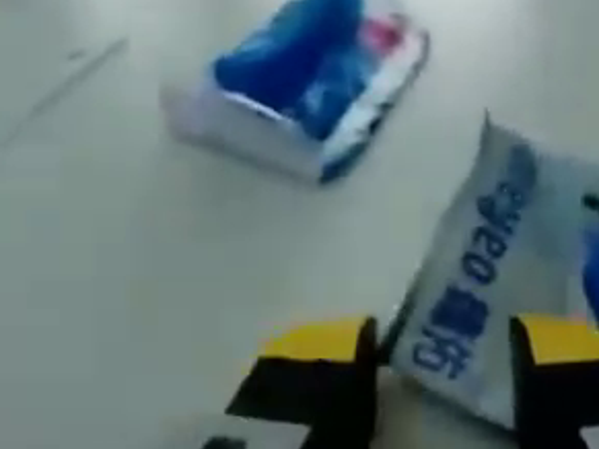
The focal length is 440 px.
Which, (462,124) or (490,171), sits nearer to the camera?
(490,171)

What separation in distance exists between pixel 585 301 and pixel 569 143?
0.298 feet

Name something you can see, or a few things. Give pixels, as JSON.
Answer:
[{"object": "white counter", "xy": [13, 204]}, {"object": "clear plastic bag", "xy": [542, 242]}]

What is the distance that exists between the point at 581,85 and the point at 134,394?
0.832 ft

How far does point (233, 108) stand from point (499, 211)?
0.334ft

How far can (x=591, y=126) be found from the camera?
0.561 ft

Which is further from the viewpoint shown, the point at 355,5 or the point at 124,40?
the point at 124,40

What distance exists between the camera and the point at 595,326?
0.350 feet

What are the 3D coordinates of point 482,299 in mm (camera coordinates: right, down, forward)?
(50, 23, 116)

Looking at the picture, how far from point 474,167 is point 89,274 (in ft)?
0.496

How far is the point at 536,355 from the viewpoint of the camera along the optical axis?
0.085 m

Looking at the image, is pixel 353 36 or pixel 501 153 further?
pixel 353 36

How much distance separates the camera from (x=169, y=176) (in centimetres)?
19.1

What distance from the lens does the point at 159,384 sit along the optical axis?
13.1 cm

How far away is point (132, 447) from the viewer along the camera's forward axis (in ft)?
0.387

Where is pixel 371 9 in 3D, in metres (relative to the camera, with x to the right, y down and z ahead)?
(0.045, -0.149, 0.276)

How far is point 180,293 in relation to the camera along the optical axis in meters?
0.152

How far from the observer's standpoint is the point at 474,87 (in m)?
0.203
